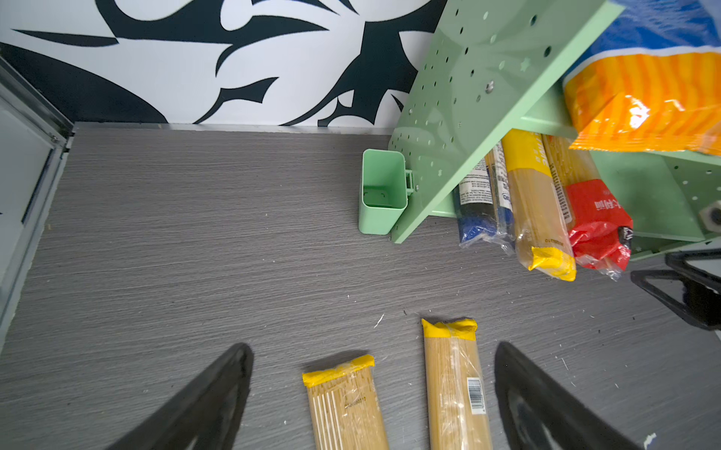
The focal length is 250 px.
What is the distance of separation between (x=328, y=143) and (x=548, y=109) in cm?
36.9

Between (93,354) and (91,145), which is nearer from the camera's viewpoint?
(93,354)

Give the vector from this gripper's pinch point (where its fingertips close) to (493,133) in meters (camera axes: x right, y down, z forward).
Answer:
(0.099, -0.111, 0.105)

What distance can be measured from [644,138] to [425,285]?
0.984 ft

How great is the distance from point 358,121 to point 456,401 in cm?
48.4

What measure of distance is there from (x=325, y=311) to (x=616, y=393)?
1.579 feet

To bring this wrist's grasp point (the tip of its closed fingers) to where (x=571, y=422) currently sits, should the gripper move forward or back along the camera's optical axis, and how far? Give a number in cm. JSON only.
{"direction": "back", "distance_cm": 3.8}

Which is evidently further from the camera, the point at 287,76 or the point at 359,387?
the point at 287,76

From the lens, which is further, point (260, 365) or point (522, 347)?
point (522, 347)

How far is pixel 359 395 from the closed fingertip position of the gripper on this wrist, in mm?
267

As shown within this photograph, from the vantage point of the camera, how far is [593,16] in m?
0.125

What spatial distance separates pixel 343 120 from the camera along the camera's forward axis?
1.736 ft

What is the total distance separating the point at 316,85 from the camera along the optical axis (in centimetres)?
45.3

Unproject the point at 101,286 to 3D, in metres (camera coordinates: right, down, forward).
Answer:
(-0.346, 0.086, 0.323)

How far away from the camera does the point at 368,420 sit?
302 mm

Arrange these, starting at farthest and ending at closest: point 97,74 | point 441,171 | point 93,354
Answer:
point 97,74 → point 93,354 → point 441,171

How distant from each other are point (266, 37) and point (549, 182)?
1.466ft

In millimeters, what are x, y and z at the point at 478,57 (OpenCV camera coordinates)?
(97, -132, 225)

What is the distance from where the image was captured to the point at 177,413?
0.069 metres

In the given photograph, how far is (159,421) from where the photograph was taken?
0.213ft

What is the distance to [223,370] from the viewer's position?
8.7 centimetres

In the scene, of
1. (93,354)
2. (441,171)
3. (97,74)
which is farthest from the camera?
(97,74)

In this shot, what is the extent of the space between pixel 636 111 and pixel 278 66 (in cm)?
44.1

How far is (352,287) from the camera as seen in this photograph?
1.268 ft

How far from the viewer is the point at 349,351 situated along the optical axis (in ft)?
1.148

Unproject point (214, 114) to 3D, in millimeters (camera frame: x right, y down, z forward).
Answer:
(-286, -174, 463)

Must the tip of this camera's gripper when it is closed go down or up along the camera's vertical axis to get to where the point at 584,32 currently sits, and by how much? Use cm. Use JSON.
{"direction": "up", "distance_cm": 14.1}
